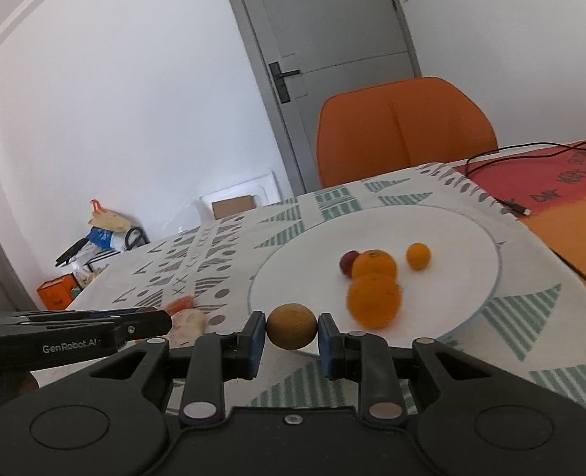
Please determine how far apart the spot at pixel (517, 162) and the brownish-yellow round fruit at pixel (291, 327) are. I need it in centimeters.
52.8 cm.
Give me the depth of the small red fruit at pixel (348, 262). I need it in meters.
0.286 m.
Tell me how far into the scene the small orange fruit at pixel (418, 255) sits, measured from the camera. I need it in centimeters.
26.2 cm.
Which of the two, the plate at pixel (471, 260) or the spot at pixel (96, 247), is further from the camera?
The spot at pixel (96, 247).
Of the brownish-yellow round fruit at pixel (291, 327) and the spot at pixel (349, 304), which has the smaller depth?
The brownish-yellow round fruit at pixel (291, 327).
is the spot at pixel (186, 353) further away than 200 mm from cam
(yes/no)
No.
